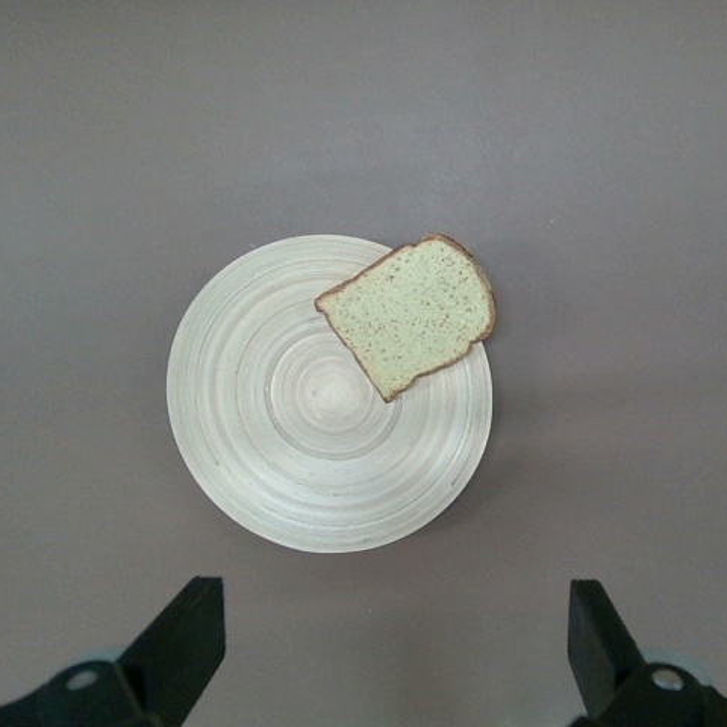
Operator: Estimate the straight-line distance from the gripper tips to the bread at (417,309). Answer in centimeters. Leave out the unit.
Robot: 36.3
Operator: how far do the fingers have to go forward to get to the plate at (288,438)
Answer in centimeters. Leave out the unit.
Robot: 40.8
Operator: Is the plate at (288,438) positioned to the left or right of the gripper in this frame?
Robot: left
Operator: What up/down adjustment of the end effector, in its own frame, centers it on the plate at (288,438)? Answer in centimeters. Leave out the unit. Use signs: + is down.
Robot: 4.0
